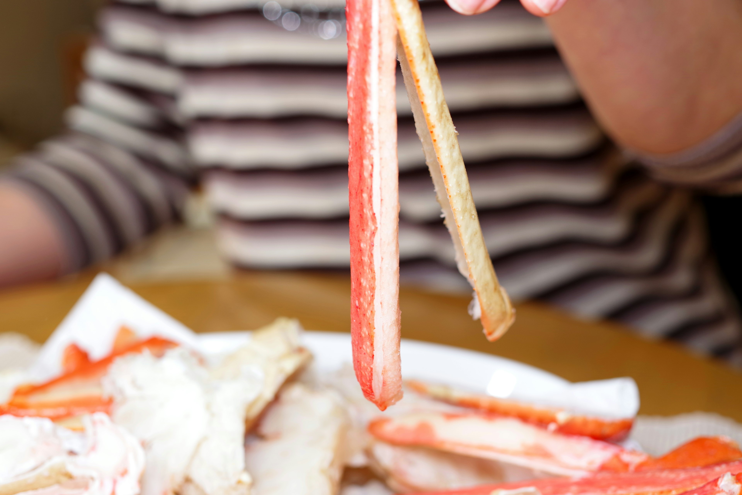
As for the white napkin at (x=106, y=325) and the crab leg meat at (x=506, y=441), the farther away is the white napkin.
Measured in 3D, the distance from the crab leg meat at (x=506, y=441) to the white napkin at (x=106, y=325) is 21.3cm.
